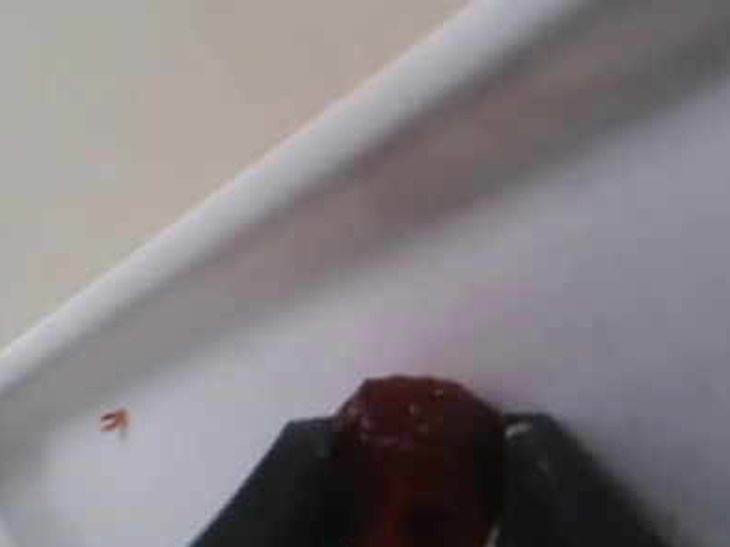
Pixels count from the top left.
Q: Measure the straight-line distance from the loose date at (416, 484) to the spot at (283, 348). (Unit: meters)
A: My estimate is 0.040 meters.
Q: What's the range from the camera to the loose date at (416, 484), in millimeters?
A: That's 112 millimeters.
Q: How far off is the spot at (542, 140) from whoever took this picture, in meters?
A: I'd estimate 0.104 meters.
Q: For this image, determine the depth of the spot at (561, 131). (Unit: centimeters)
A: That's 10.2 centimeters.
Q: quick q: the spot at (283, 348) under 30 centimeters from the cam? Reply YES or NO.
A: YES
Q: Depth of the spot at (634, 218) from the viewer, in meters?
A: It's roughly 0.101 meters from the lens.
